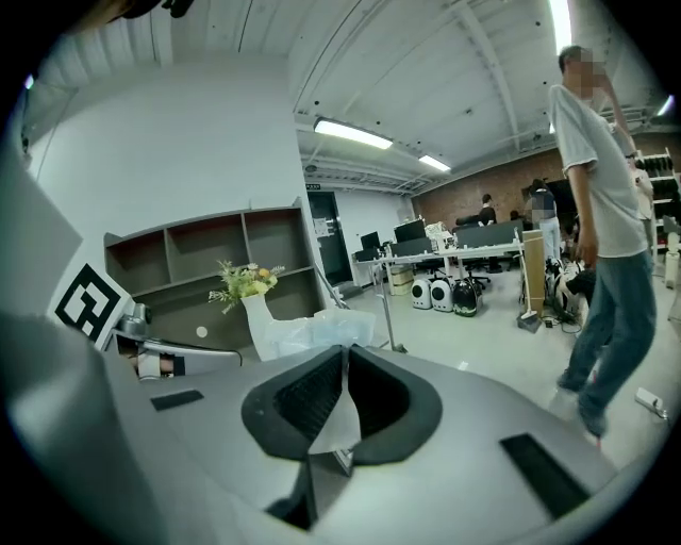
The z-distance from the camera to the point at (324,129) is 1.53 m.
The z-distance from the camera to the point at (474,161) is 3.24 m.
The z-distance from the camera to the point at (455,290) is 1.74 m.
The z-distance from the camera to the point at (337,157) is 2.82 m.
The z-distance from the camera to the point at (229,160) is 0.63 m.
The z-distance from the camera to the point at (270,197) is 0.74 m.
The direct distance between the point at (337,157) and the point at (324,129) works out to 1.42 m.
